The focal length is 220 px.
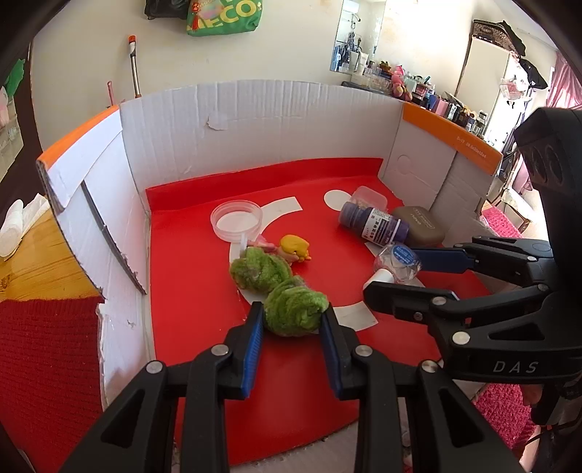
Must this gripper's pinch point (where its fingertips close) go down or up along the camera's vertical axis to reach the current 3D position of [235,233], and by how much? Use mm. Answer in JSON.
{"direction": "up", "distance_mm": 50}

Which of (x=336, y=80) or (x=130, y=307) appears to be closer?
(x=130, y=307)

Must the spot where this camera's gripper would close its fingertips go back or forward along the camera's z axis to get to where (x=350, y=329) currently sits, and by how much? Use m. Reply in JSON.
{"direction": "back", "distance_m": 0.036}

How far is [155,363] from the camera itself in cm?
6.5

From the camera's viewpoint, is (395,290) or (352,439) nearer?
(352,439)

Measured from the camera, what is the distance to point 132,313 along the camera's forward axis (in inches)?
4.04

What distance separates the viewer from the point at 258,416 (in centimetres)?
8.8

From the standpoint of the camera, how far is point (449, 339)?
2.50 inches

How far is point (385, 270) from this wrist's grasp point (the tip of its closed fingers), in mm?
65

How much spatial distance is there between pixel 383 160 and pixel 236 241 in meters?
0.198

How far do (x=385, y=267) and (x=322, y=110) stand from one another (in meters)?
0.149

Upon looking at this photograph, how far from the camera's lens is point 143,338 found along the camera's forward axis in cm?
10.5

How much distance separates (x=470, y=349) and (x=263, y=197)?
19.4cm

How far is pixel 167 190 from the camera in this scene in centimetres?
16.5

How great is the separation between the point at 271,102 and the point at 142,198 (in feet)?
0.451

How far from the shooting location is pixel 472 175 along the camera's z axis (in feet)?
0.472

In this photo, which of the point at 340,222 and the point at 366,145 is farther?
the point at 366,145

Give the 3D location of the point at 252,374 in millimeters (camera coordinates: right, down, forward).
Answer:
(-16, 48, 78)

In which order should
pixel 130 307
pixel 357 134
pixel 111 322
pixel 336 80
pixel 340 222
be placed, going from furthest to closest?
pixel 336 80
pixel 357 134
pixel 340 222
pixel 130 307
pixel 111 322

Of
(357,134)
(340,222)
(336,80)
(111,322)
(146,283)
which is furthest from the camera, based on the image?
(336,80)

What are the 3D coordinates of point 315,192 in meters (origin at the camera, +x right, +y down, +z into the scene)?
(0.024, -0.061, 0.218)

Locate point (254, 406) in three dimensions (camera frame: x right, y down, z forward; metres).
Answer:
(-0.019, 0.077, 0.092)

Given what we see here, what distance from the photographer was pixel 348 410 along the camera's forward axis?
92 mm

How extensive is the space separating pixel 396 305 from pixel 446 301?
2.7cm

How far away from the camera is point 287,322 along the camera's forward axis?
10.7 centimetres

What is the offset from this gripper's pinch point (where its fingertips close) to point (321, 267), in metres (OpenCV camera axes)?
(0.022, -0.024, 0.029)

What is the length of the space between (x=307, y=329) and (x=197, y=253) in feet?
0.324
